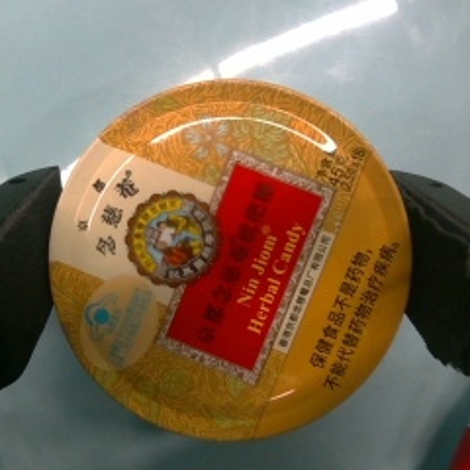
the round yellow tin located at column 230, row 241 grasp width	6.5 cm
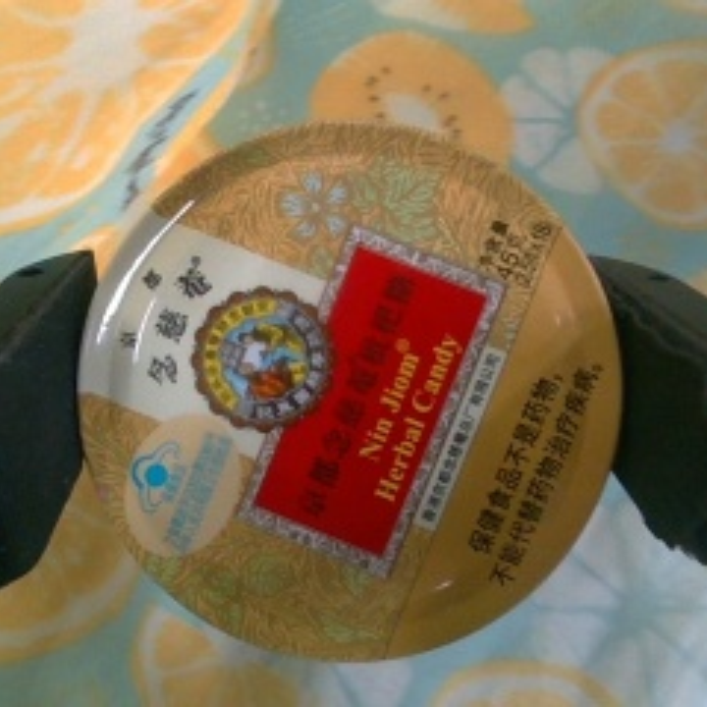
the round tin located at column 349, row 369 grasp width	6.6 cm
